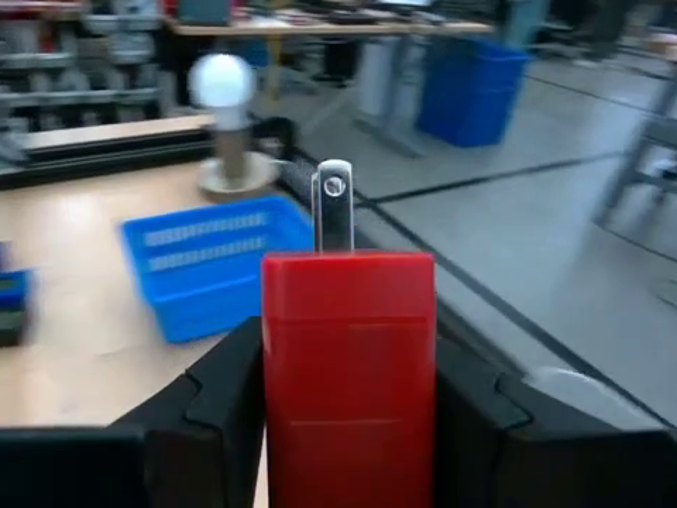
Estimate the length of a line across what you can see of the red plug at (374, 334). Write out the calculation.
Actual size ~ 2.7 cm
Edge pixels: (264, 334), (435, 334)
Size in pixels = 435 - 264 = 171 px
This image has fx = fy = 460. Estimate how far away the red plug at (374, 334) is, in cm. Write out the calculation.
Depth = focal length * actual size / size in pixels = 460 * 2.7 / 171 = 7.3 cm
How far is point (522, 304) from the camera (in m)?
1.694
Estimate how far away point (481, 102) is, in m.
2.718
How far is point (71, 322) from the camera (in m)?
0.358
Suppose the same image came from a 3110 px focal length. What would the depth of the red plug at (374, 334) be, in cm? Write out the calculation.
Depth = focal length * actual size / size in pixels = 3110 * 2.7 / 171 = 49.1 cm
